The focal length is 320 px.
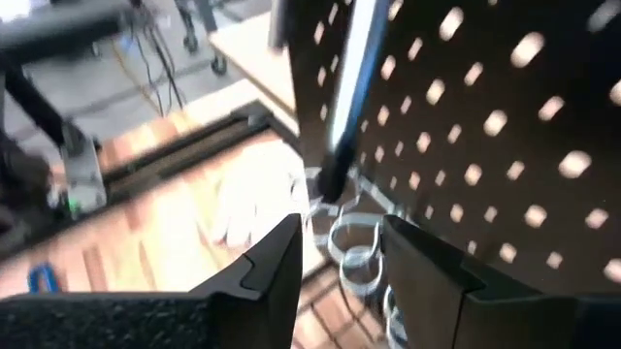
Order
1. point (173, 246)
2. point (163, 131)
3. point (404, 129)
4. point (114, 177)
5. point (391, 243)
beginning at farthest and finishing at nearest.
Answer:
point (163, 131) > point (114, 177) > point (173, 246) > point (404, 129) > point (391, 243)

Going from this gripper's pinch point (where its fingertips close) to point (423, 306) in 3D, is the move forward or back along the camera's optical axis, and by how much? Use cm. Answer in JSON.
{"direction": "back", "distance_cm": 3.5}

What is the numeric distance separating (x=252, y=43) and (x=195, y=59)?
1.883 m

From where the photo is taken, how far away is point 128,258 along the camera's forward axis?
41.7cm

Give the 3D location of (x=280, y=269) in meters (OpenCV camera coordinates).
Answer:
(-0.007, 0.020, 0.067)

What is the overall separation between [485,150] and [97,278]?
0.471m

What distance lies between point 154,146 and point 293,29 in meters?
0.452

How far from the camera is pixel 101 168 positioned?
0.527 m

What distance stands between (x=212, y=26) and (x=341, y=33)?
2409mm

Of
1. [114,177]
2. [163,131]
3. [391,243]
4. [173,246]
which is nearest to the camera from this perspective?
[391,243]

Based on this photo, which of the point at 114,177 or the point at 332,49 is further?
the point at 114,177

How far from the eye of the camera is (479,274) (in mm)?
65

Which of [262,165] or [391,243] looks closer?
[391,243]

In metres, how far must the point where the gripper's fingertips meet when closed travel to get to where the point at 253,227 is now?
0.333

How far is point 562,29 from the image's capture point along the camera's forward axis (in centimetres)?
7.5

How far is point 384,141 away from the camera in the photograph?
14.8cm

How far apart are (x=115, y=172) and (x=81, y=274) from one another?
16.6 cm

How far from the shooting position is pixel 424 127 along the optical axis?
4.89 inches

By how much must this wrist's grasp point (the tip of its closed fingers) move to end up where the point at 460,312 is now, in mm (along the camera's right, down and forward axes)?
(17, 7, -50)

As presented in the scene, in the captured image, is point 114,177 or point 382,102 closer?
point 382,102

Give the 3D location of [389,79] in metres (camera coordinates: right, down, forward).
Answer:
(0.031, -0.040, 0.129)

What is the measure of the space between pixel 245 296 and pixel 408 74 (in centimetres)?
10.0

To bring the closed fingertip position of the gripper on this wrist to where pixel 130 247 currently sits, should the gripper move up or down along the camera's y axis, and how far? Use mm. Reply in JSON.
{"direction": "down", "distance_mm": 80}

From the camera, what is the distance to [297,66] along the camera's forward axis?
0.193m

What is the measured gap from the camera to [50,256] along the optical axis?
1.409 feet

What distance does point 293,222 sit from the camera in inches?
3.75

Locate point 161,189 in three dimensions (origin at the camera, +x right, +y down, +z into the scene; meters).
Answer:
(-0.244, 0.021, 0.495)
